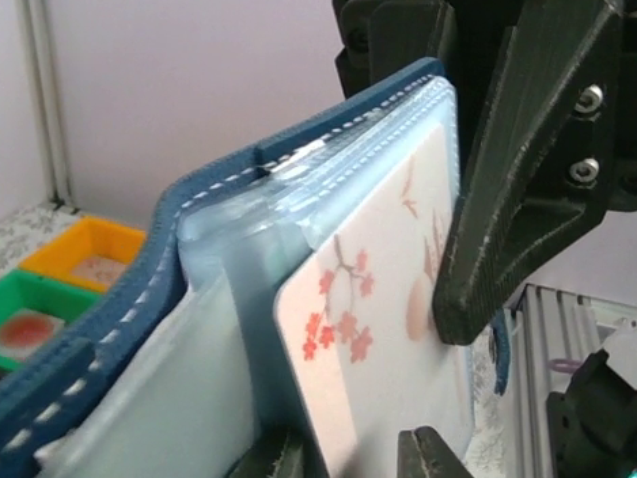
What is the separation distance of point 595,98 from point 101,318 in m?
0.12

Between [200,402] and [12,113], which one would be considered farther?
[12,113]

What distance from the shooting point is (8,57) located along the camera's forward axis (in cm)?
77.9

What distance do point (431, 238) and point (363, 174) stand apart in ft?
0.10

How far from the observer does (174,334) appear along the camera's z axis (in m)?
0.07

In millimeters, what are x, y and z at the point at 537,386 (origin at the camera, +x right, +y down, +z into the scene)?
(255, 172, 671)

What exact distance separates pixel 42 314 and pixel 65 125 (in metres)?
0.36

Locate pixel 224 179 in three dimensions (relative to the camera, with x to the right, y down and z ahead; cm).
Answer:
(-1.2, -0.8, 7.8)

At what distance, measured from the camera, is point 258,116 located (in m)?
0.80

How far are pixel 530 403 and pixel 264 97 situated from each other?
0.50 metres

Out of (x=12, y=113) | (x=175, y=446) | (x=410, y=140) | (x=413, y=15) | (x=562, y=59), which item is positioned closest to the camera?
(x=175, y=446)

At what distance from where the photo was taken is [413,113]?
10.2 cm

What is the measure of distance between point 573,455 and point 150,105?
680 mm

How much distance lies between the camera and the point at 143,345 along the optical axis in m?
0.07

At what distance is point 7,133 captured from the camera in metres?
0.81

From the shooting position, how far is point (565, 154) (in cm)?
14.7

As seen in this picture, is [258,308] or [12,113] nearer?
[258,308]

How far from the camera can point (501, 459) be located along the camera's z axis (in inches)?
22.98

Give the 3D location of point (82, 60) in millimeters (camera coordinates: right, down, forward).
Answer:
(-323, -245, 819)

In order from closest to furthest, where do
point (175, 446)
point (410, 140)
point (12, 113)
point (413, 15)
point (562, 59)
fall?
1. point (175, 446)
2. point (410, 140)
3. point (562, 59)
4. point (413, 15)
5. point (12, 113)

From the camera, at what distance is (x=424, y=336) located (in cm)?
11.0

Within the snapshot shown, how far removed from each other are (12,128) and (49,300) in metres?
0.32

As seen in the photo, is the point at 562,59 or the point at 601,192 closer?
the point at 562,59
